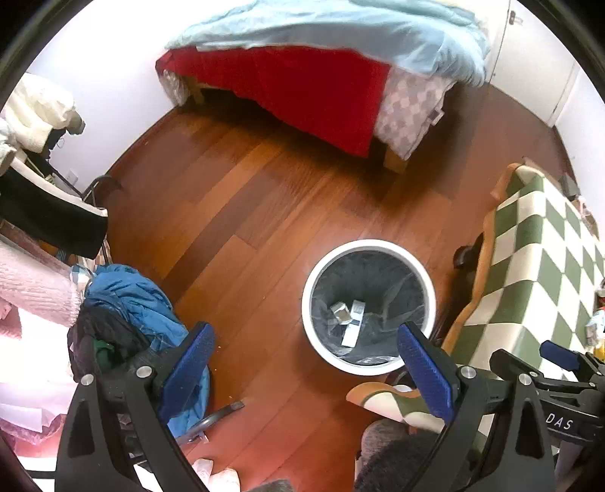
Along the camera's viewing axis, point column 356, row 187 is 80.2cm out.
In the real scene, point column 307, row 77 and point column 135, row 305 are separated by 87.6cm, point to point.
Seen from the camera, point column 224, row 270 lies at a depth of 72.6cm.
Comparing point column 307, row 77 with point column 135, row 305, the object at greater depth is point column 307, row 77.
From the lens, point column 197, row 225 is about 80.6cm away.
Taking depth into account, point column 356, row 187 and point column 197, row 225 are 60.8cm apart.
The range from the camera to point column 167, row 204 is 86.8cm.
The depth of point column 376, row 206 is 76.5cm.
